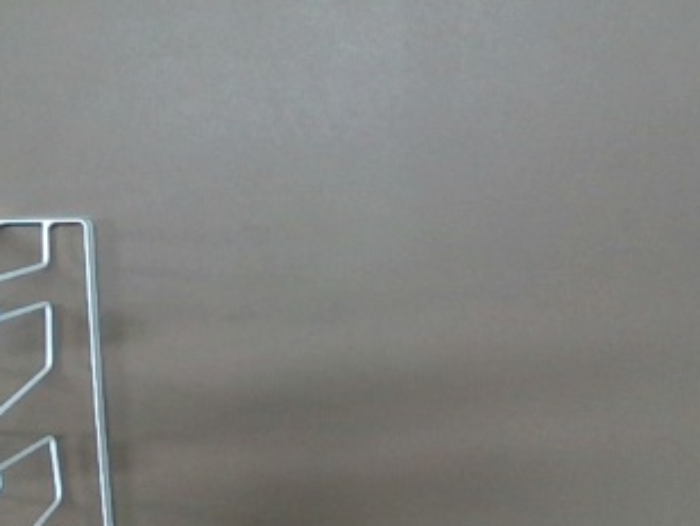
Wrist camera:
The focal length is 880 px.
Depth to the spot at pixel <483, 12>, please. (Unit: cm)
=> 54.6
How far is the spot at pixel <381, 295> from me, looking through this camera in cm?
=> 56.2
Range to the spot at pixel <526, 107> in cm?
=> 55.2
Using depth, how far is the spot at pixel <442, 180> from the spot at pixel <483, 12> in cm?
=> 10.6
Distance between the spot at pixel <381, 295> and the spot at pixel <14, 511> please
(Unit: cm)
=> 28.1
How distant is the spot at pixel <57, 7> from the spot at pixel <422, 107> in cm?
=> 23.6
